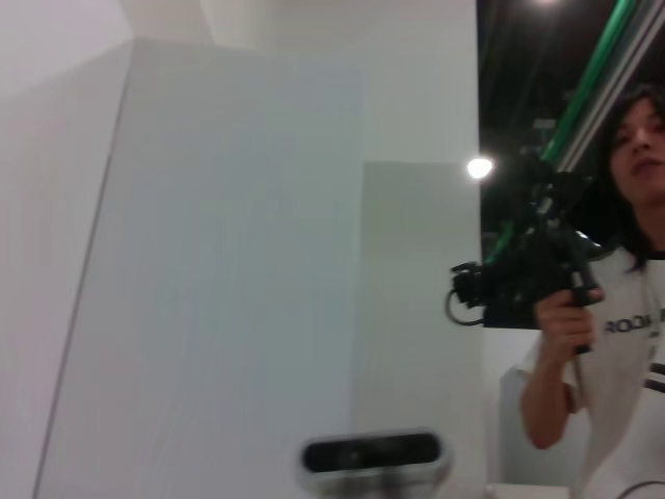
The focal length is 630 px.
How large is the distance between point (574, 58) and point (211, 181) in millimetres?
4542

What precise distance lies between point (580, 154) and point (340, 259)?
4402 millimetres

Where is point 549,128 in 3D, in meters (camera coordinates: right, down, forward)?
(1.991, -1.106, 5.682)

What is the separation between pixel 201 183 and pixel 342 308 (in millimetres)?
301

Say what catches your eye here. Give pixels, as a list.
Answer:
- black handheld rig [530,276]
- person [623,311]

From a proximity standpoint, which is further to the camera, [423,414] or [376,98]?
[376,98]

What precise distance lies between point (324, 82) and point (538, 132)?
5106 mm

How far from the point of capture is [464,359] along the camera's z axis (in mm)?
1963

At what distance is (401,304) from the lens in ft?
6.610

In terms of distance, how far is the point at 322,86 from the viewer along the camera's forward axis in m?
1.089

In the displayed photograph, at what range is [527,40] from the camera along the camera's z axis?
4672mm

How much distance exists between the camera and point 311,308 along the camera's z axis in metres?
0.960

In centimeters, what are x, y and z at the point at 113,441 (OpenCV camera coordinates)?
(-28.7, 25.7, 86.6)

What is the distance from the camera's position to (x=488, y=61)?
4.876 meters

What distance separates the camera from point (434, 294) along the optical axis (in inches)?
79.74

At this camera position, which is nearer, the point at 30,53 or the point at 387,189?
the point at 30,53

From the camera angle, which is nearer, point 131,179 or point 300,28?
point 131,179

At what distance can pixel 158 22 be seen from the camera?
4.127 ft
